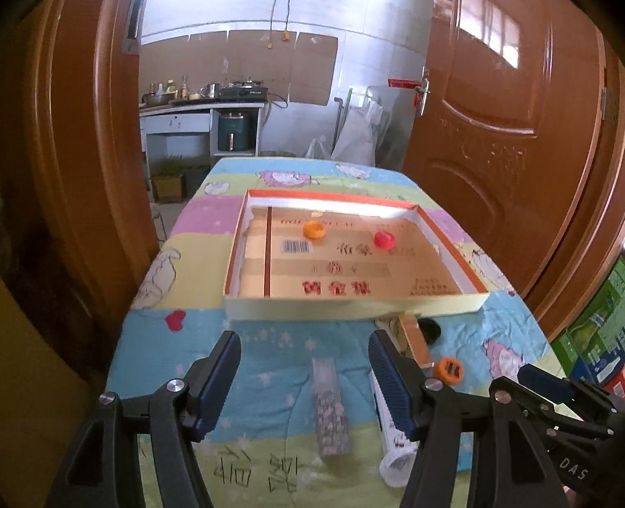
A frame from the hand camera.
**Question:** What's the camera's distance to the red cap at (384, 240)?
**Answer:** approx. 337 millimetres

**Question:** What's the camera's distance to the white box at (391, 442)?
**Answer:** approx. 136 millimetres

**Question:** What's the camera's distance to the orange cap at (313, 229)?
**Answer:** approx. 334 millimetres

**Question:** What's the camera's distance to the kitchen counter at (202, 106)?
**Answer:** approx. 1289 millimetres

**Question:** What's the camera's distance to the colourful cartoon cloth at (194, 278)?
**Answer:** approx. 251 millimetres

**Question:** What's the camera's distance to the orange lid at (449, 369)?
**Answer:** approx. 187 millimetres

